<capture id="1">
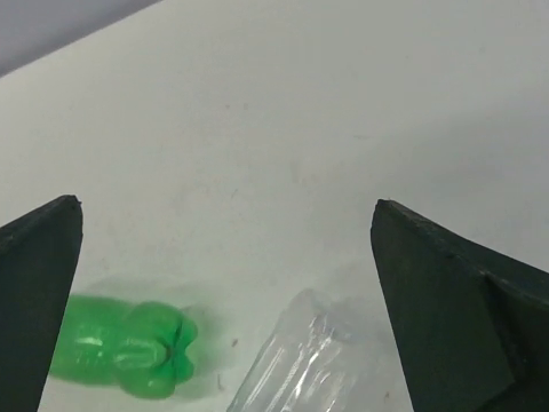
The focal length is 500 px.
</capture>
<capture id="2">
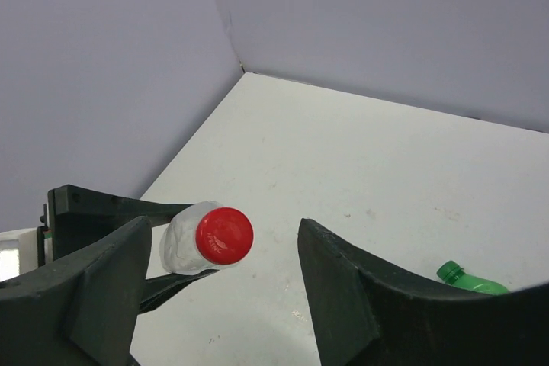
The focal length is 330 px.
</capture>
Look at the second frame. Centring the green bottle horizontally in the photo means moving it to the left.
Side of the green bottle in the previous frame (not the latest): left.
